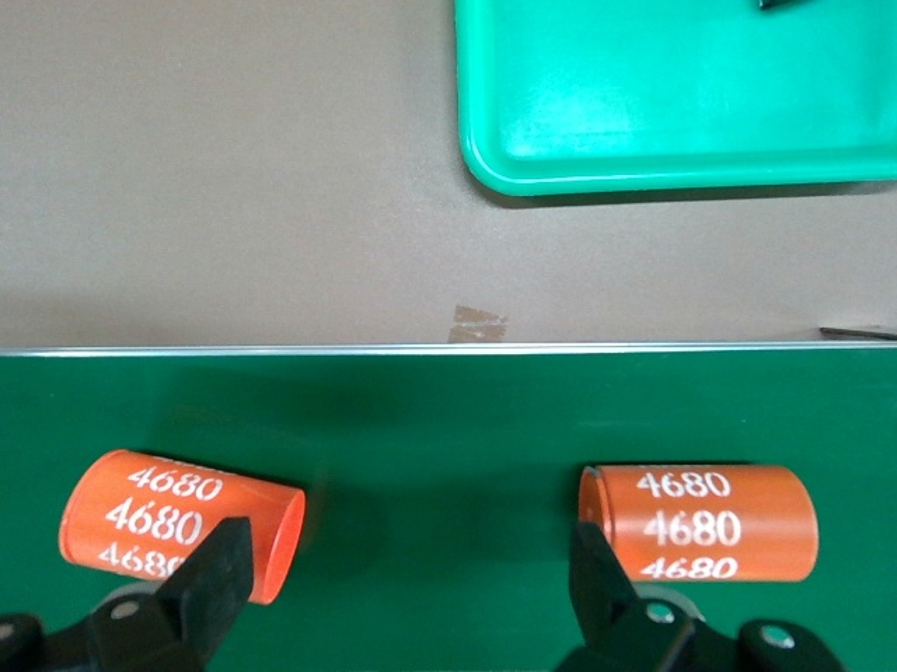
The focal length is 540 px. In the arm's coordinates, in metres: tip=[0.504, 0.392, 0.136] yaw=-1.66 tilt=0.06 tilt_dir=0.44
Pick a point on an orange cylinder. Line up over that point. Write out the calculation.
Orange cylinder: at (142, 510)
Spot straight below the gripper: (430, 463)
Offset right in the image ≈ -0.101 m
Offset up in the image ≈ -0.003 m
Image right, in the arm's axes = (cos(yaw), sin(yaw)) = (cos(-1.66), sin(-1.66)) = (-0.089, -0.996)
Image up, in the arm's axes = (-sin(yaw), cos(yaw)) = (0.996, -0.089)
Move = offset right · image right + offset up · image up = -0.101 · (-0.089, -0.996) + (-0.003) · (0.996, -0.089) = (0.006, 0.101) m
New position = tip + move = (0.504, 0.392) + (0.006, 0.101) = (0.510, 0.493) m
Distance to move = √(0.006² + 0.101²) = 0.101 m
Lined up to begin with (within 0.02 m)? 0.101 ≥ 0.02, so no
